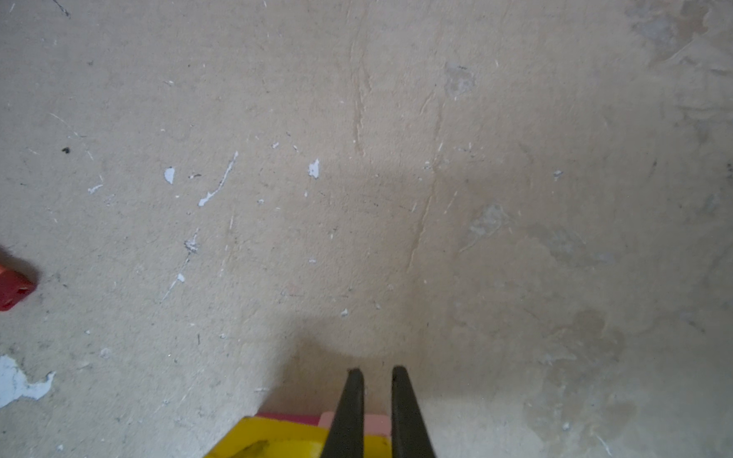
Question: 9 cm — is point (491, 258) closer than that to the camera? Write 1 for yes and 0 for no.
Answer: 0

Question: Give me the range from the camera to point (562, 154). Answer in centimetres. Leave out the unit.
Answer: 14

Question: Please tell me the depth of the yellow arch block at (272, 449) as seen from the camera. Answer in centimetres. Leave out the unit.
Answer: 9

